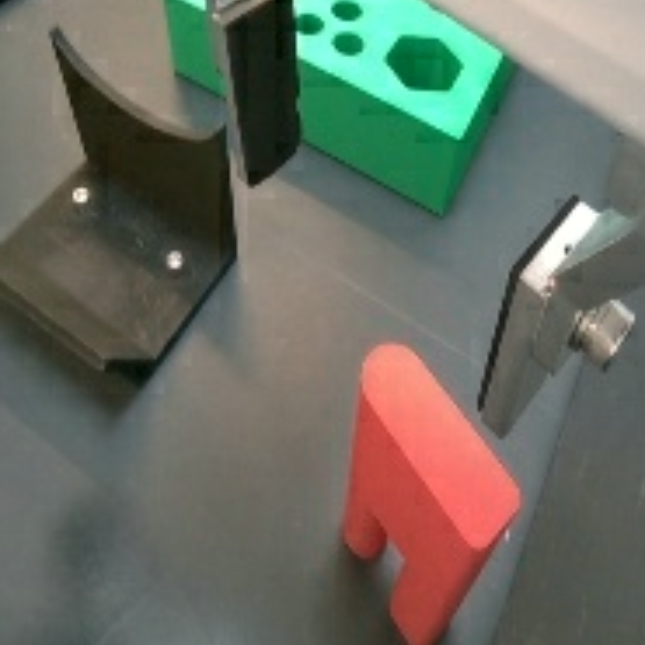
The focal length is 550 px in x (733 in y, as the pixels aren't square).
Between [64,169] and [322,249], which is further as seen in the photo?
[64,169]

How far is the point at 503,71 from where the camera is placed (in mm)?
402

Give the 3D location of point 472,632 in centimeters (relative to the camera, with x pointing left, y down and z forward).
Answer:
(-7.0, 10.9, 24.4)

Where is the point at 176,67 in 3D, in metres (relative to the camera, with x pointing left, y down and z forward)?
(0.112, -0.147, 0.433)

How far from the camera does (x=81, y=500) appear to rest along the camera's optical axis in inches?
10.62

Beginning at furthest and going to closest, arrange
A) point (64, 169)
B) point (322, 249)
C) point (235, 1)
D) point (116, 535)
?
point (64, 169)
point (322, 249)
point (116, 535)
point (235, 1)

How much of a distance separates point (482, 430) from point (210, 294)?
0.17m

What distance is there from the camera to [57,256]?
0.34 m

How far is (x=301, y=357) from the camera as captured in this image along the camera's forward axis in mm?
314

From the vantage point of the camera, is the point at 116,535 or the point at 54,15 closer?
the point at 116,535

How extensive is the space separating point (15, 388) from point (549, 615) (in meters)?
0.28

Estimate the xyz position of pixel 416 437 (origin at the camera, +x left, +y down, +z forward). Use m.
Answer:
(-0.031, 0.029, 0.177)

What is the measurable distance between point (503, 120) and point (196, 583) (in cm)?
33.8

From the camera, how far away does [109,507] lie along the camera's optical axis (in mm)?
268

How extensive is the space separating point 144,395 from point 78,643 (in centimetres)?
9.8

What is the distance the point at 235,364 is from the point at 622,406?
0.21 meters

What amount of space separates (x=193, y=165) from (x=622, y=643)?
271 mm

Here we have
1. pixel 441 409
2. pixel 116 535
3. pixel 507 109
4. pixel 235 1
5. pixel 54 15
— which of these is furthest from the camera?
pixel 54 15

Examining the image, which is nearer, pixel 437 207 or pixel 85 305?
pixel 85 305

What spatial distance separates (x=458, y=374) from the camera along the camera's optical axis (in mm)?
312

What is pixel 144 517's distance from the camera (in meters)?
0.27

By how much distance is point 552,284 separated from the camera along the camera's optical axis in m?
0.11

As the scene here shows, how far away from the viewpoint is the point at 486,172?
1.296 ft
